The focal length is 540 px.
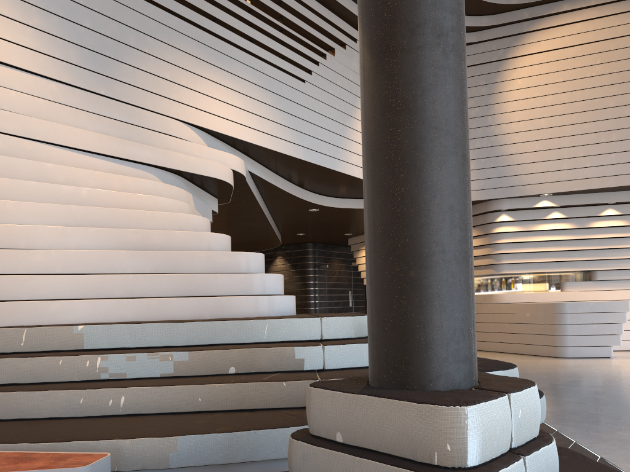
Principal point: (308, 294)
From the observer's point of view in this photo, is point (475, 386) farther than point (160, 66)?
No

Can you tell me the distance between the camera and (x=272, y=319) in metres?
3.78

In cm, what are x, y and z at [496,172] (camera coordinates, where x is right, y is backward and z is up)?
(319, -922, 208)

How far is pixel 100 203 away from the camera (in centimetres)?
437

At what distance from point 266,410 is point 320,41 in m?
6.12

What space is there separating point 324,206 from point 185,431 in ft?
23.5

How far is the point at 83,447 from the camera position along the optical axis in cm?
264

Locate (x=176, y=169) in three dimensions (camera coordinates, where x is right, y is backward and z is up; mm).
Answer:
(-1293, -5296, 1219)

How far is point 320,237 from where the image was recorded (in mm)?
13959

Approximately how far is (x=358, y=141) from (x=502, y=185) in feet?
9.03

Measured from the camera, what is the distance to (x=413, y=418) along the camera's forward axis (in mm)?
1554

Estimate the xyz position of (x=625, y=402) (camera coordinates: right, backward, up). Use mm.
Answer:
(2939, -5034, -1000)

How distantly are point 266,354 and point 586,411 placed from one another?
2.97 meters

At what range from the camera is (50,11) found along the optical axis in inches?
173

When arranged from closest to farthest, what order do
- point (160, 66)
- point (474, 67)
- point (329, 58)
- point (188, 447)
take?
1. point (188, 447)
2. point (160, 66)
3. point (329, 58)
4. point (474, 67)

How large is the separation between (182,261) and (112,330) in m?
0.83

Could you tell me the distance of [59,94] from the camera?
4.44 m

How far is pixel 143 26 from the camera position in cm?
511

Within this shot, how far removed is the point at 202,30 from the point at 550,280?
7529 mm

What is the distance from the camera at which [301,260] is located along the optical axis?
1504 centimetres

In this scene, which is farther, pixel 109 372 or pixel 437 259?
pixel 109 372

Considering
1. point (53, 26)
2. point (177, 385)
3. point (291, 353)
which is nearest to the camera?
point (177, 385)

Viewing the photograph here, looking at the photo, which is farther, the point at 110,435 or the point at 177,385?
the point at 177,385
